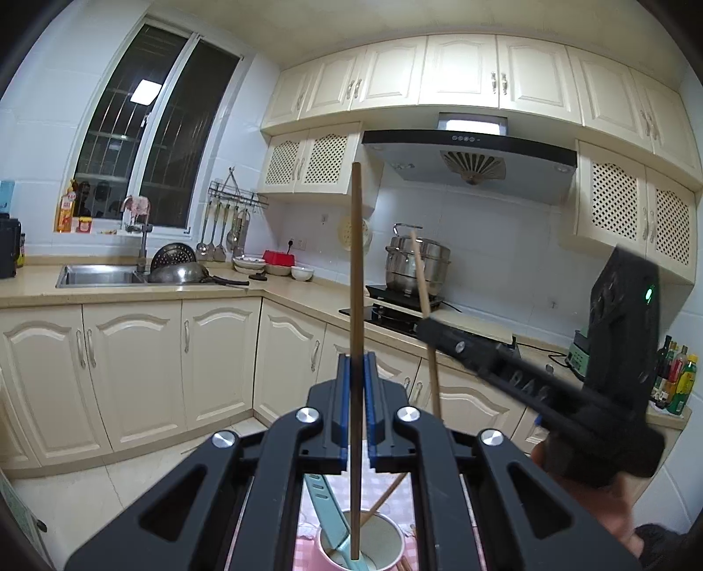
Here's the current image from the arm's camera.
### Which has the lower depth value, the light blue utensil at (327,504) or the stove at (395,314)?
The light blue utensil.

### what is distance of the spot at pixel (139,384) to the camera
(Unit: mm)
Approximately 777 mm.

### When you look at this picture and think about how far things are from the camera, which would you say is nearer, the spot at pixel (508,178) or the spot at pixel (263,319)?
The spot at pixel (508,178).

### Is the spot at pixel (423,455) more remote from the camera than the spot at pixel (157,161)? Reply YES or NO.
NO.

